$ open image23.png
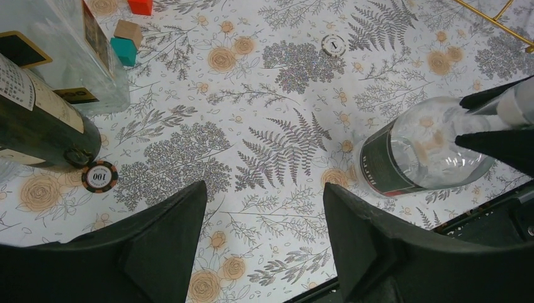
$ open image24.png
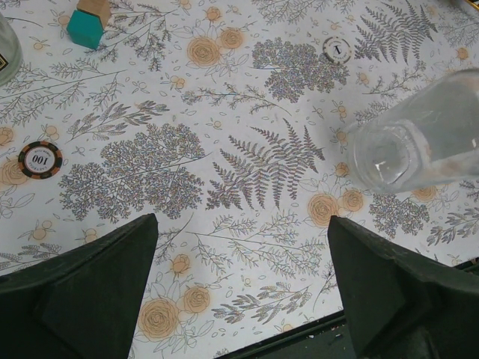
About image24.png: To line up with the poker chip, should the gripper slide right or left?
Left
